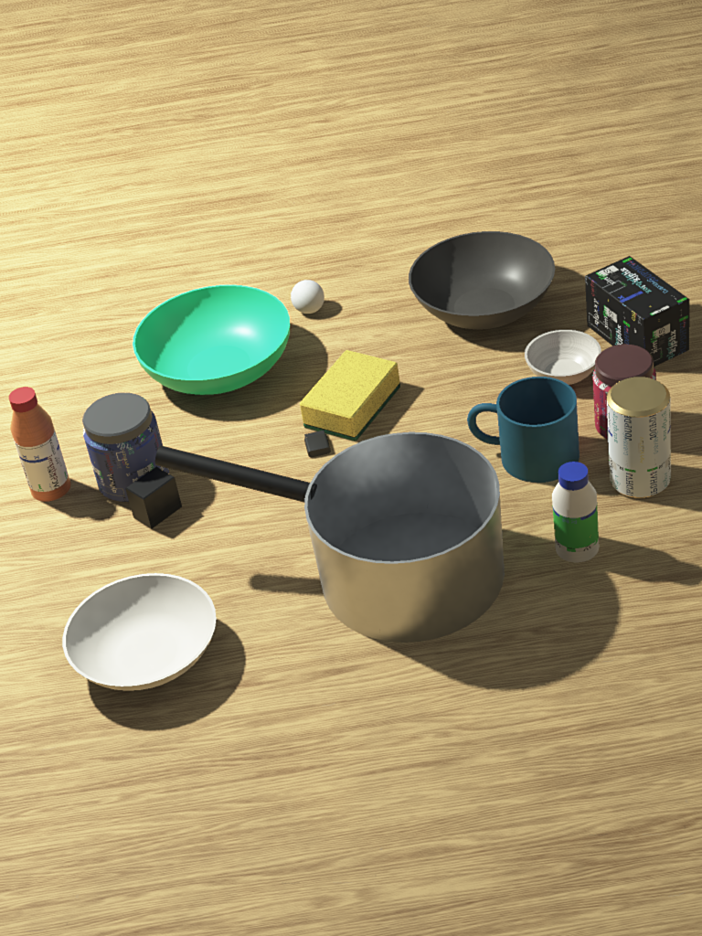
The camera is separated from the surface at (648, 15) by 2.74 m.
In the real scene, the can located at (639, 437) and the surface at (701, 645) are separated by 0.24 m, point to point.
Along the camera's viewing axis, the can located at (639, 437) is 1.85 m out.
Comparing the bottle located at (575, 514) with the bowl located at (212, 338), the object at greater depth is the bowl.
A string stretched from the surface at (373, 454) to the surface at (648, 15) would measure 1.19 m.
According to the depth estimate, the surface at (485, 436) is 1.98 m from the camera.
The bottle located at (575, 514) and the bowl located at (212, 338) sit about 0.62 m from each other.
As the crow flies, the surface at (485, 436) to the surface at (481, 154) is 0.66 m.
